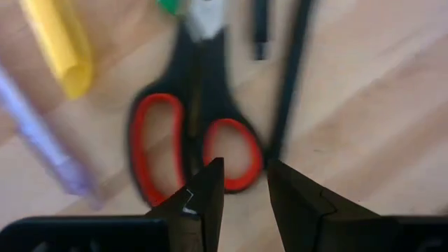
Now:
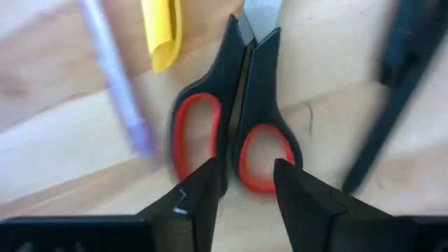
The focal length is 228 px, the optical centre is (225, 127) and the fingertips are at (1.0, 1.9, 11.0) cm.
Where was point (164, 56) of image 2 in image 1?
[78, 79]
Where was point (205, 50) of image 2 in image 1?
[120, 67]
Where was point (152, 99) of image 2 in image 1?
[75, 130]
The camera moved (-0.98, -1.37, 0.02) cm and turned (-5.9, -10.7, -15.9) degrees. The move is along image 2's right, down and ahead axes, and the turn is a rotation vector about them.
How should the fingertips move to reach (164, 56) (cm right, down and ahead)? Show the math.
In image 1: (78, 79)
Lens distortion: small
Without the rotation = (78, 79) rotated by (5.9, 10.7, 15.9) degrees = (148, 28)
Shift in y = 28 - 56 = -28 px
Pixels from centre = 28 - 127 = -99 px
Depth = (focal length · move down - pixels from centre · move ahead) / shift = (228 · (-1.37) - (-99) · 0.02) / (-28) = (-312.36 - (-1.98)) / (-28) = -310.38 / (-28) = 11.1 cm
Right of the camera = (x - centre x) · depth / focal length = (164 - 225) · 11.1 / 228 = -3.0 cm
Down from the camera = (y - centre y) · depth / focal length = (56 - 127) · 11.1 / 228 = -3.5 cm
From the fingertips = (right, down, depth) - fingertips = (-3.0, -3.5, 11.1) - (1.0, 1.9, 11.0) = (-4.0, -5.4, 0.1) cm
Between the fingers? no
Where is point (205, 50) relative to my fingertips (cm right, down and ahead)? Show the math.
In image 1: (120, 67)
Lens distortion: small
Without the rotation = (120, 67) rotated by (5.9, 10.7, 15.9) degrees = (187, 25)
Shift in y = 25 - 50 = -25 px
Pixels from centre = 25 - 127 = -102 px
Depth = (focal length · move down - pixels from centre · move ahead) / shift = (228 · (-1.37) - (-102) · 0.02) / (-25) = (-312.36 - (-2.04)) / (-25) = -310.32 / (-25) = 12.4 cm
Right of the camera = (x - centre x) · depth / focal length = (205 - 225) · 12.4 / 228 = -1.1 cm
Down from the camera = (y - centre y) · depth / focal length = (50 - 127) · 12.4 / 228 = -4.2 cm
From the fingertips = (right, down, depth) - fingertips = (-1.1, -4.2, 12.4) - (1.0, 1.9, 11.0) = (-2.1, -6.1, 1.4) cm
Between the fingers? no
